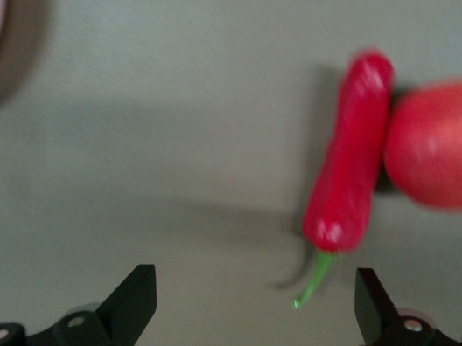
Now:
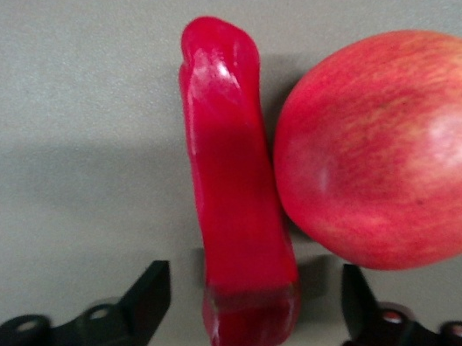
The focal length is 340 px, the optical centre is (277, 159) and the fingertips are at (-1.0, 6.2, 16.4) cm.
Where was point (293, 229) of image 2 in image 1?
[380, 186]
